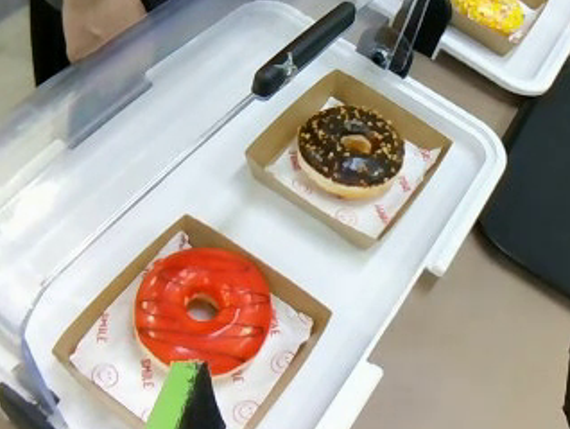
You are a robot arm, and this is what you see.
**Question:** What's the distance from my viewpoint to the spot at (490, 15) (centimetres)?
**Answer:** Maybe 69.3 cm.

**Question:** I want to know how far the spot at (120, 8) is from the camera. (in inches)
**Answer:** 23.6 in from the camera.

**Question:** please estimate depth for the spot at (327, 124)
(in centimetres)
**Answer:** It's roughly 55.6 cm from the lens.

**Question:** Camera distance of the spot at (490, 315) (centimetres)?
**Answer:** That's 50.8 cm.

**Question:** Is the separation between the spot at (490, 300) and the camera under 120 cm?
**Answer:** Yep.

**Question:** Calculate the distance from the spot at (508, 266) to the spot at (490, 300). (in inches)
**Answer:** Around 1.6 in, point to point.

